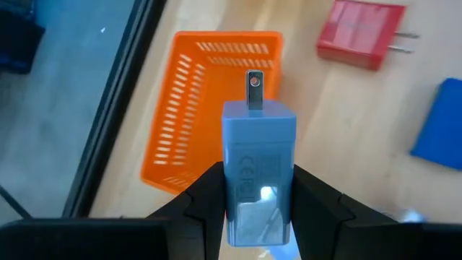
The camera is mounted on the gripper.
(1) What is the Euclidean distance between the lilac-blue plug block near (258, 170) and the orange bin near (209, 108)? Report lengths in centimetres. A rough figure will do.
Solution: 19
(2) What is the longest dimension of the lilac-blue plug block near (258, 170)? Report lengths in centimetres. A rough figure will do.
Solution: 7
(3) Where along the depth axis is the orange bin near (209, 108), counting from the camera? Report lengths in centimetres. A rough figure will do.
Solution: 27
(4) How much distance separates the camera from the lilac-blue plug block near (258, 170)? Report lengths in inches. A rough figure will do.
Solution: 3
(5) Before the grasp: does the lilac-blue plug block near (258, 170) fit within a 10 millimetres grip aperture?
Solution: no
